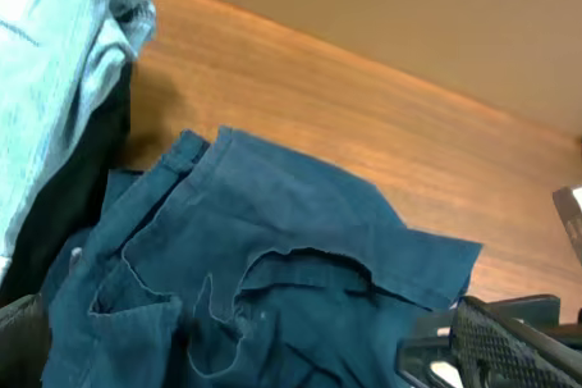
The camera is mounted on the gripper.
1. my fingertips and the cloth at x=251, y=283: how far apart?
21.2cm
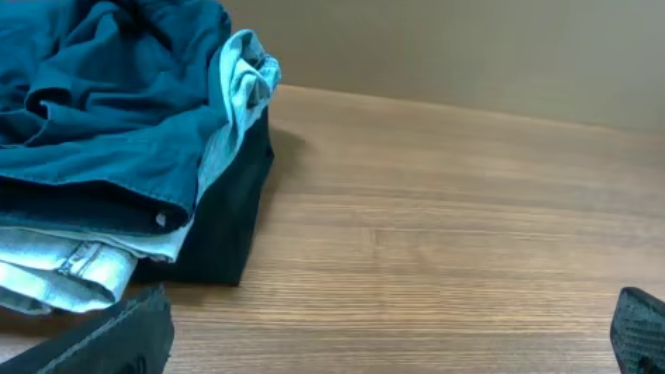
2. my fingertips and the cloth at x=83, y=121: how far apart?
25.3cm
